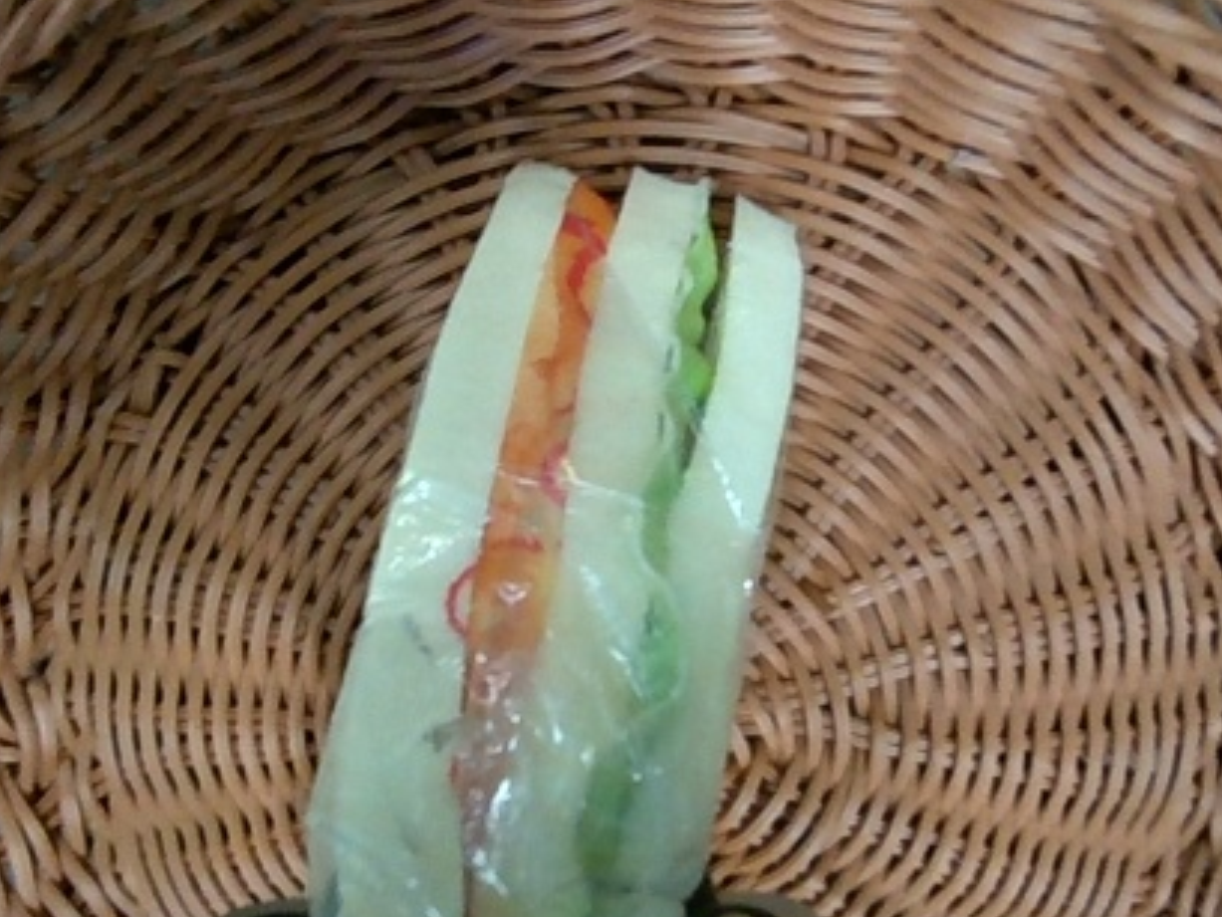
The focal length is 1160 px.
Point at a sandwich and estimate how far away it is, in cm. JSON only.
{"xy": [572, 595], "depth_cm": 14.0}
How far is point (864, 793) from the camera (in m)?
0.209
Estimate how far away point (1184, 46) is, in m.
0.152
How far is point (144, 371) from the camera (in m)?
0.204
